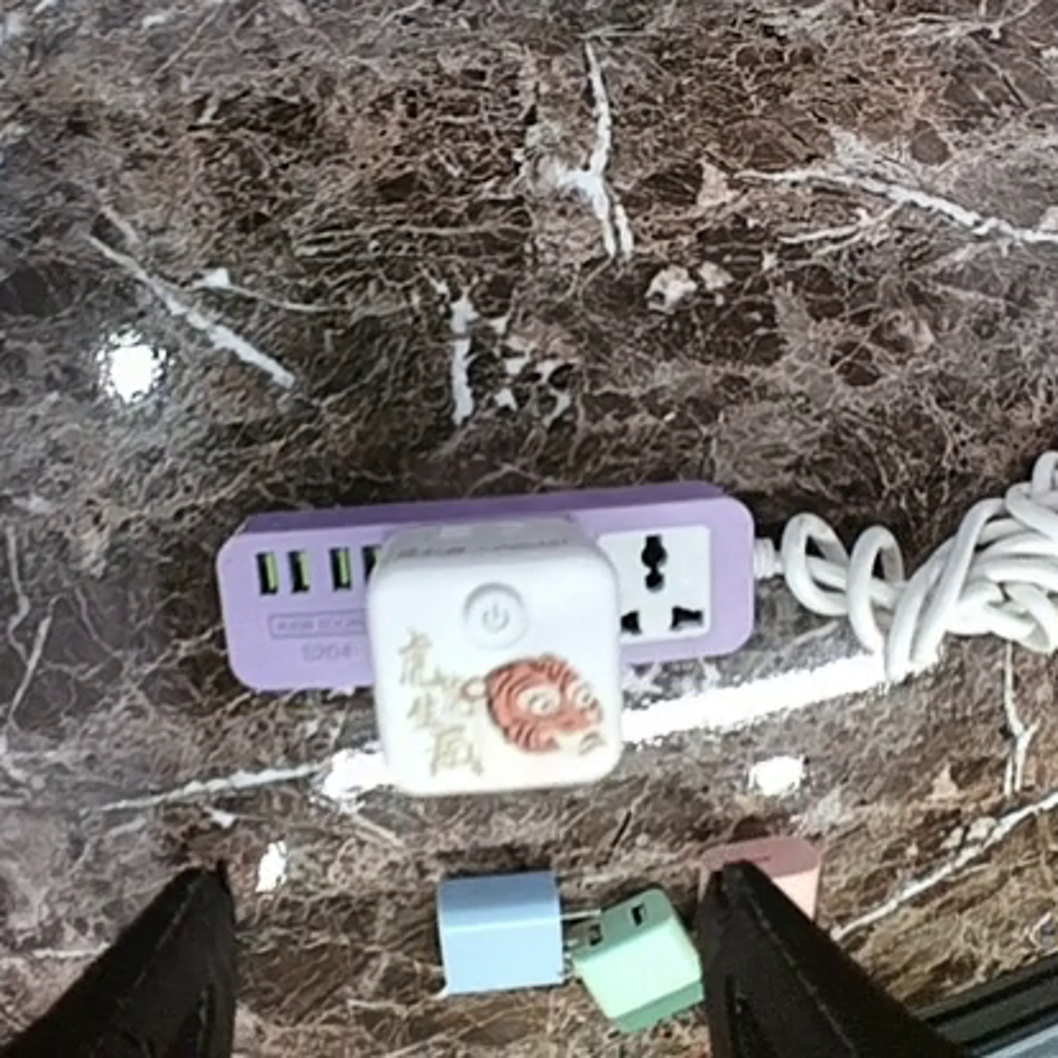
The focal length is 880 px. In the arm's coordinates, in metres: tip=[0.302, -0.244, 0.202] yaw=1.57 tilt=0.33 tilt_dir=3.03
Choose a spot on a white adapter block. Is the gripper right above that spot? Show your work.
White adapter block: pixel (491, 612)
Going straight down, the gripper lands at: (457, 655)
Offset right in the picture: about 0.008 m
Offset up in the picture: about 0.010 m
Picture right, in the arm's axes = (cos(yaw), sin(yaw)) = (cos(1.57), sin(1.57)) = (0.001, 1.000)
Picture up, in the arm's axes = (-sin(yaw), cos(yaw)) = (-1.000, 0.001)
Move = offset right * picture right + offset up * picture up = 0.008 * (0.001, 1.000) + 0.010 * (-1.000, 0.001) = (-0.010, 0.008) m
Target = tip + move = (0.302, -0.244) + (-0.010, 0.008) = (0.292, -0.236) m
Distance to move = sqrt((-0.010)^2 + 0.008^2) = 0.013 m
Lined up (within 0.02 m)? 0.013 < 0.02, so yes
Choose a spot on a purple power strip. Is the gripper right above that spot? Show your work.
Purple power strip: pixel (292, 624)
Going straight down, the gripper lands at: (457, 655)
Offset right in the picture: about -0.047 m
Offset up in the picture: about -0.010 m (measured parallel to the ground, though from here the point appears above the landing spot)
Picture right, in the arm's axes = (cos(yaw), sin(yaw)) = (cos(1.57), sin(1.57)) = (0.001, 1.000)
Picture up, in the arm's axes = (-sin(yaw), cos(yaw)) = (-1.000, 0.001)
Move = offset right * picture right + offset up * picture up = -0.047 * (0.001, 1.000) + (-0.010) * (-1.000, 0.001) = (0.010, -0.047) m
Target = tip + move = (0.302, -0.244) + (0.010, -0.047) = (0.312, -0.291) m
Distance to move = sqrt(0.010^2 + (-0.047)^2) = 0.048 m
Lined up (within 0.02 m)? 0.048 >= 0.02, so no
